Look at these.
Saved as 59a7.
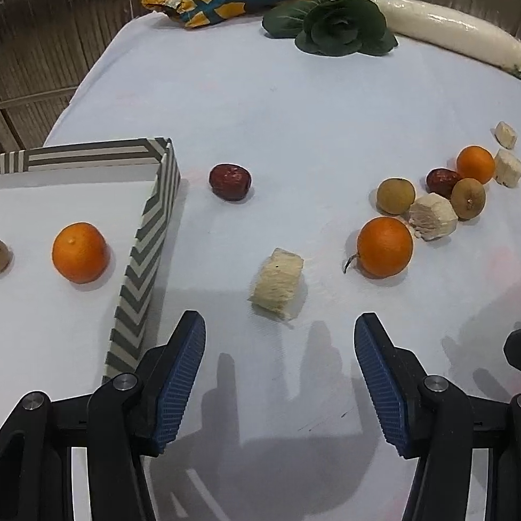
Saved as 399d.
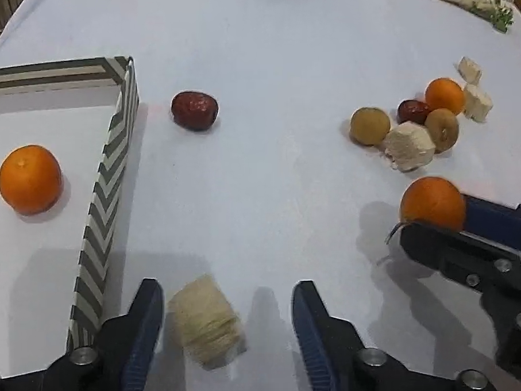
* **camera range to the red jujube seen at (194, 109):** 0.19 m.
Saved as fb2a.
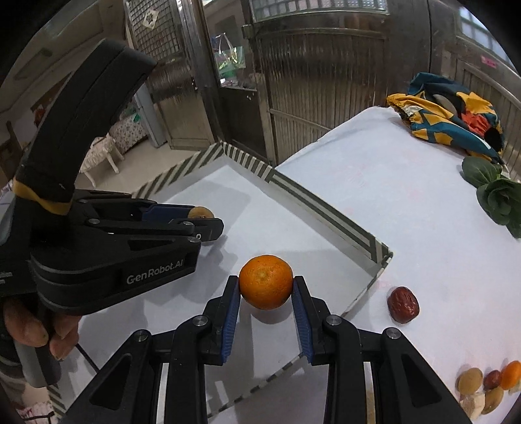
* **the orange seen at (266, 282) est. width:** 0.03 m.
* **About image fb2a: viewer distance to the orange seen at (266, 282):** 0.11 m.
